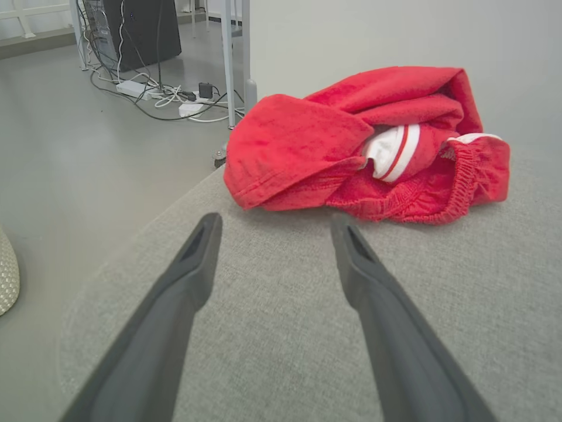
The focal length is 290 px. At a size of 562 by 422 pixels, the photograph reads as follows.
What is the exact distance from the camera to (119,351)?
61 mm

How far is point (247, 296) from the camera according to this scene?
0.595ft

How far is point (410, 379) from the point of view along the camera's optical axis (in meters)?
0.055

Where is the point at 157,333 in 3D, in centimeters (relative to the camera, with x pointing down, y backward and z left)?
(2.8, -6.6, 2.8)

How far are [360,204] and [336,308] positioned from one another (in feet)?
0.268

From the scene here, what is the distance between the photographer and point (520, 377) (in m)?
0.141

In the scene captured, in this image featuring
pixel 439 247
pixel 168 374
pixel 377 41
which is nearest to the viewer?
pixel 168 374

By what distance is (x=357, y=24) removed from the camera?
66.7 cm

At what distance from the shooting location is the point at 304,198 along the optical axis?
0.717ft

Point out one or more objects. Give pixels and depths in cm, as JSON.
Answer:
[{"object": "garment", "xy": [309, 146], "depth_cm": 21.6}]

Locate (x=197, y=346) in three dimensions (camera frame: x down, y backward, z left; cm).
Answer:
(7.5, -16.2, 4.6)

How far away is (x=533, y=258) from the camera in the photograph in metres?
0.191

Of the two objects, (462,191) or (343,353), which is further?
(462,191)

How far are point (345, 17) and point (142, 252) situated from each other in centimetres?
72.6

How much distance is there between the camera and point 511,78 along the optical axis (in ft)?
1.859

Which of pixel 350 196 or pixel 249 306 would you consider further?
pixel 350 196

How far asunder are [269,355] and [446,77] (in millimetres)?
245

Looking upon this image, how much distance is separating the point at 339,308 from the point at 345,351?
24mm
